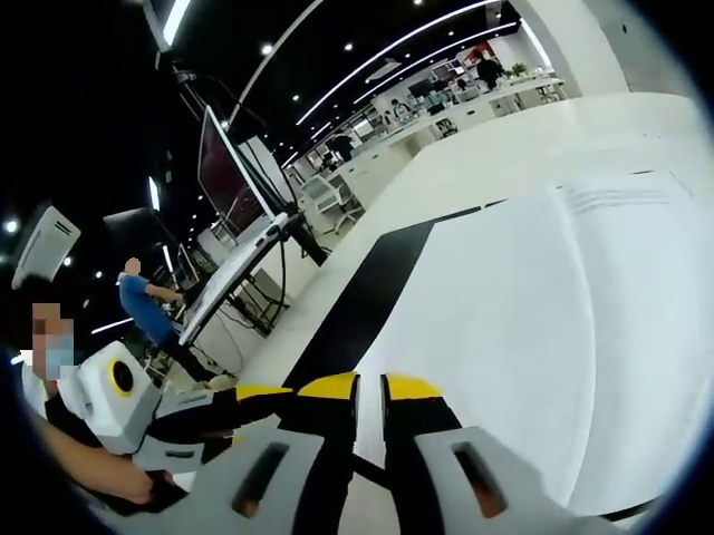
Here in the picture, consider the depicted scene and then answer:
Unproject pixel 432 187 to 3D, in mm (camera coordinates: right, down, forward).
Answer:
(137, -176, 452)

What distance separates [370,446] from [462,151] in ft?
2.194

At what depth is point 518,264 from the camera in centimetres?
17.2

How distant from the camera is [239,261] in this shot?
0.348 m

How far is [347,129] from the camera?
4.916m

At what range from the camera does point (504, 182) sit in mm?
294

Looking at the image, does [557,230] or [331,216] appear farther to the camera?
[331,216]

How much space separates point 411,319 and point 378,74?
6503 millimetres

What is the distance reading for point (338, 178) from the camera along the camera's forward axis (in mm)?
2948

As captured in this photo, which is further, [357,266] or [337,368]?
[357,266]

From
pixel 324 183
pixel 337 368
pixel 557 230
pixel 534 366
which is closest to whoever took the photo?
pixel 534 366

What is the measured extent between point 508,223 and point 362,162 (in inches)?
100.01

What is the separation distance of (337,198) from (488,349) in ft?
9.840

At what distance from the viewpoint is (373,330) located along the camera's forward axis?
0.773ft

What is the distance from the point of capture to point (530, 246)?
17.3 centimetres

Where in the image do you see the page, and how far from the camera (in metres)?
(536, 290), 0.142 metres

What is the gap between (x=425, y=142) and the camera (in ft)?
9.933

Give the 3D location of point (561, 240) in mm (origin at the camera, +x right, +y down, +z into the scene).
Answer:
(168, -28, 149)
